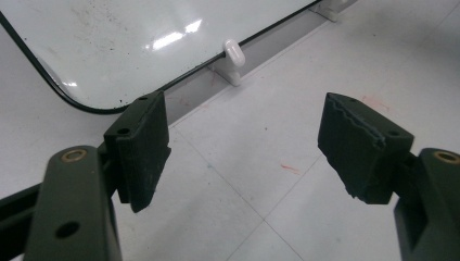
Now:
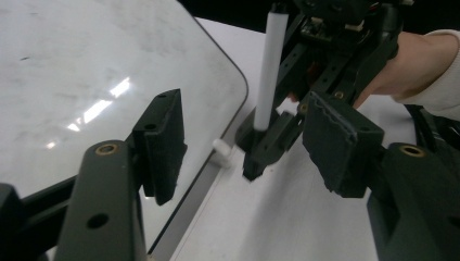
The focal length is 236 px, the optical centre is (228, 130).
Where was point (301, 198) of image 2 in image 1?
[397, 60]
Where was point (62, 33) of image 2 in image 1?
out of view
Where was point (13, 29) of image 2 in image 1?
out of view
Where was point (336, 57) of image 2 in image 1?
out of view
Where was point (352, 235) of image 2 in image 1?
[441, 95]
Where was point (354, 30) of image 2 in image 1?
out of view
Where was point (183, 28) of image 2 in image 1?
out of view
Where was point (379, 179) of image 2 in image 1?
on the gripper
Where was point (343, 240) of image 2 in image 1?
[431, 95]
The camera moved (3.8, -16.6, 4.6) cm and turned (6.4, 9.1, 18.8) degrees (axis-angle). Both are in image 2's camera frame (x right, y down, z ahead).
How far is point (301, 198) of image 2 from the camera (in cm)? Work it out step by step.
In image 1: (397, 60)
Lens distortion: small
With the camera's turn undone = (397, 60) rotated by (-6.4, -9.1, -18.8) degrees = (319, 53)
Disparity in y = 53 - 198 = -145 px
Pixels from centre = 53 - 130 = -77 px
Depth = (focal length · move down - pixels from centre · move ahead) / disparity = (236 · (-16.6) - (-77) · 4.6) / (-145) = (-3917.6 - (-354.2)) / (-145) = -3563.4 / (-145) = 24.6 cm
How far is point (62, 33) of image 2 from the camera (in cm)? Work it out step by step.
In image 1: out of view, so can't triangulate
Depth by eye ≈ 18.4 cm
